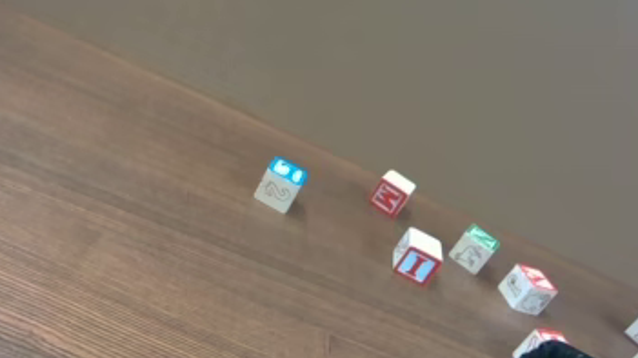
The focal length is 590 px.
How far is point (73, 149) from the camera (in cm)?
44.8
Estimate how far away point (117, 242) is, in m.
0.380
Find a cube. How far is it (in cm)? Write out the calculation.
Position in the image: (284, 180)
Edges: (268, 204), (293, 164)
Span in the image = √((293 - 268)² + (204 - 164)²) = 47 px
Physical span ≈ 3.9 cm
Distance = focal length × physical span / span in the image = 590 × 3.9 / 47 = 49.0 cm
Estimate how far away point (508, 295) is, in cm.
52.6
